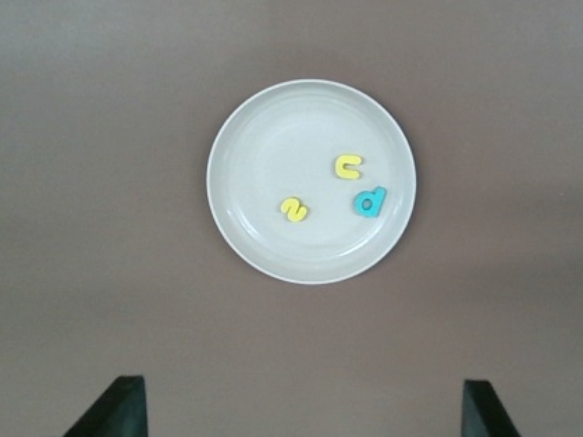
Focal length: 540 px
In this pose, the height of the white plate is 1.5 centimeters.
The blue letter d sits 53.4 centimeters from the camera.
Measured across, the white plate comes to 19.9 centimeters.
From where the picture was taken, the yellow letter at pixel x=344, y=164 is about 52.7 centimeters away.
